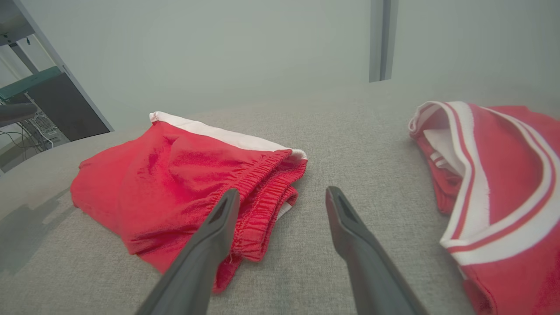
Q: Need depth of the jersey at <494, 183> from the camera. Use centimetres. Return JSON.
A: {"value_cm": 12.8}
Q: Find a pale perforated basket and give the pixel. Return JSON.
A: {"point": null}
